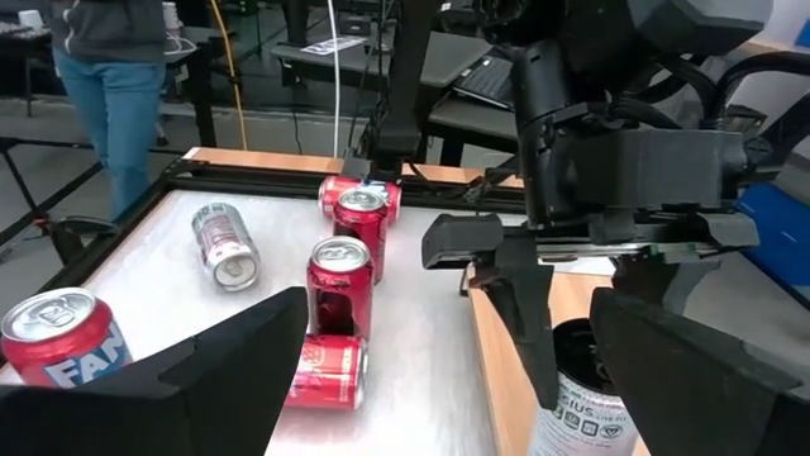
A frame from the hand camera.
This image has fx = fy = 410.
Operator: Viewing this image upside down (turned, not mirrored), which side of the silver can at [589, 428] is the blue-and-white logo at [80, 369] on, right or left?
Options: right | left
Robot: right
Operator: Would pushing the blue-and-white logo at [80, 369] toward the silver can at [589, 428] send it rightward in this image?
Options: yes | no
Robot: yes
